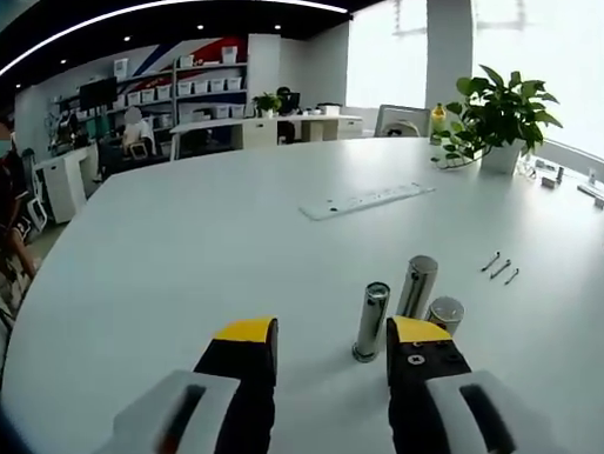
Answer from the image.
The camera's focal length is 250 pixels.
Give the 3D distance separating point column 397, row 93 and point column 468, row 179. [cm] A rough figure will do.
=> 311 cm.
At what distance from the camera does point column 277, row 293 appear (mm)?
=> 220 mm.
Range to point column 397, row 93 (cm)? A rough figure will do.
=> 295 cm.
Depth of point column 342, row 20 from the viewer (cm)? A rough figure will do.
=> 344 cm.
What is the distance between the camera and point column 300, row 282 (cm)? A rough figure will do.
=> 23 cm.
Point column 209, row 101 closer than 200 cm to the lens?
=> No.
